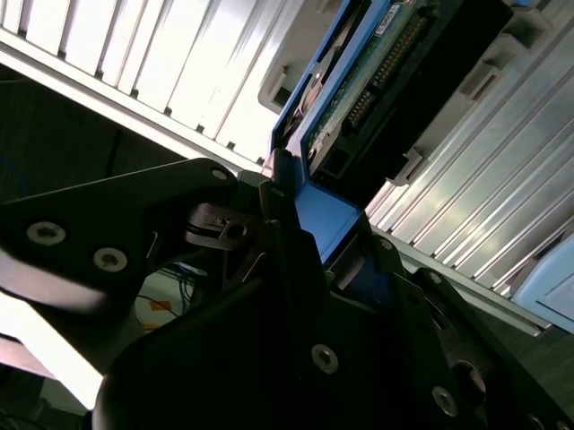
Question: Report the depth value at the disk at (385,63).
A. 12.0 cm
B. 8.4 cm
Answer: A

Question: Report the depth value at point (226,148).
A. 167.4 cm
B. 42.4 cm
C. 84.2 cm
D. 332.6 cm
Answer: B

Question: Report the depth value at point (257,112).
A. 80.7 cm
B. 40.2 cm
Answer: B

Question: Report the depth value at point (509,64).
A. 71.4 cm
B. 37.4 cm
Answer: B

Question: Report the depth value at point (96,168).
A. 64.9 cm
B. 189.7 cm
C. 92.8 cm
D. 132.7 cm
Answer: D

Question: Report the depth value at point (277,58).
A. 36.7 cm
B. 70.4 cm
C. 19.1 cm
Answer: A

